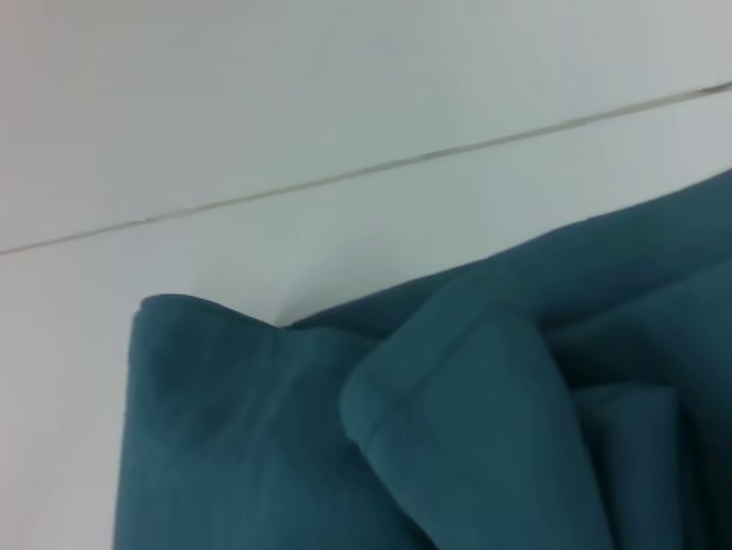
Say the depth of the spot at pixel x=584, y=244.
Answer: 29.7 cm
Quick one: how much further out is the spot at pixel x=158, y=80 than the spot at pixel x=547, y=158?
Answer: 17.1 cm
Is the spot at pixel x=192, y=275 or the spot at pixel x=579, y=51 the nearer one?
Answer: the spot at pixel x=579, y=51
